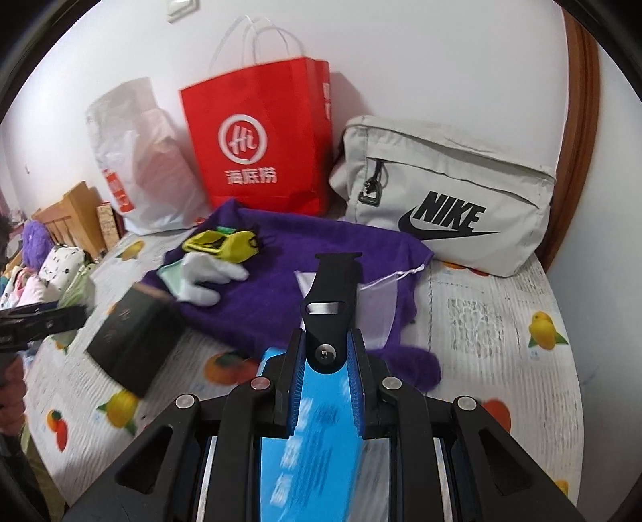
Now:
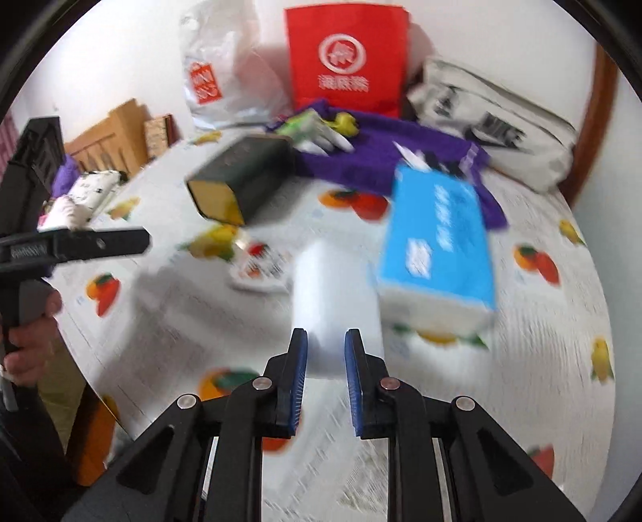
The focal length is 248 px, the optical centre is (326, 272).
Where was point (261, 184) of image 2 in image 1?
[143, 361]
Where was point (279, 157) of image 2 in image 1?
[157, 324]
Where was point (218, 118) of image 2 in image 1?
[140, 225]
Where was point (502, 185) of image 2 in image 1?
[454, 288]
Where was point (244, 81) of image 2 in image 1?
[149, 189]
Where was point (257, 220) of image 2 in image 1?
[154, 390]
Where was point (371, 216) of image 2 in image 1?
hidden
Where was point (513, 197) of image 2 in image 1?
[467, 306]
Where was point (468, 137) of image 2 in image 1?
[405, 230]
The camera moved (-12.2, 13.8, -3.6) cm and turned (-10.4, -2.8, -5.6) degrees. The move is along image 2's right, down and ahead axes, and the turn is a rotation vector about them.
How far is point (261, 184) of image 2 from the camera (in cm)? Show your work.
Match in image 1: (143, 361)
Lens distortion: too large to triangulate
Depth ≈ 26.1 cm
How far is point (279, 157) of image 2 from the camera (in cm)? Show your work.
Match in image 1: (157, 324)
Lens distortion: too large to triangulate
Depth ≈ 27.4 cm
